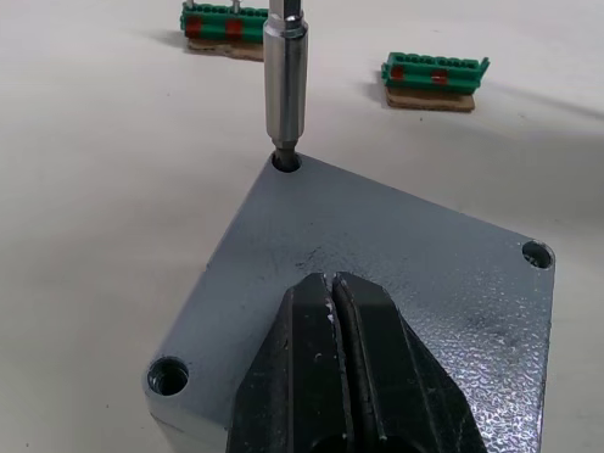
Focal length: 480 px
Query: How far back from the lens is pixel (463,88)?
Result: Roughly 23.6 cm.
Query: How far away does pixel (354,397) sit from the point where this was shot?
Result: The camera is 6.5 cm from pixel (354,397).
Query: Pixel (509,368) nearer to the lens than pixel (440,104)? Reply YES or NO.
Result: YES
Query: How much farther from the viewer is pixel (459,52) than pixel (246,244)?
Result: By about 16.2 cm.
Query: How far is pixel (367,342) from me, looking through this camera?
Result: Close to 7.0 cm.
Query: What's the straight distance from pixel (354,397) over to pixel (459,52)?
Result: Close to 25.4 cm.
Query: Could you work out the distance between pixel (246,244) and pixel (367,342)?
Result: My estimate is 4.9 cm.
